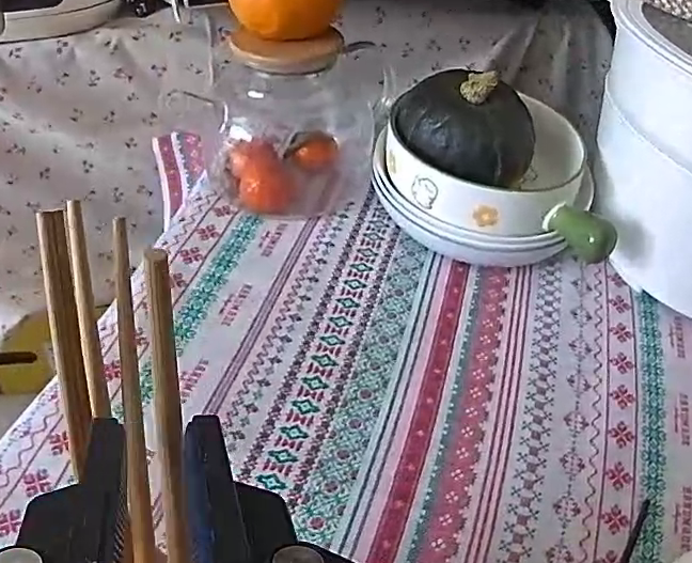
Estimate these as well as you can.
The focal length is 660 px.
Query: depth from camera for the surface at [203, 370]
(Unit: mm) Number only.
Result: 385
Query: Which one's nearer, the surface at [270, 420] or the surface at [119, 19]?
Result: surface at [270, 420]
Query: How distant is the surface at [203, 370] from the surface at [444, 19] in mm? Number only.
Result: 439
Query: What's the depth of the surface at [318, 145] in this frame in mm? Number only.
Result: 529
Query: Hey, which is nearer the camera, the surface at [653, 498] or the surface at [444, 19]?
Result: surface at [653, 498]
Query: What's the distance from my viewpoint to the surface at [461, 371] in mm? Number only.
Result: 403
Query: What distance separates the surface at [119, 19] from the surface at [461, 371] in mm? Number only.
Result: 465
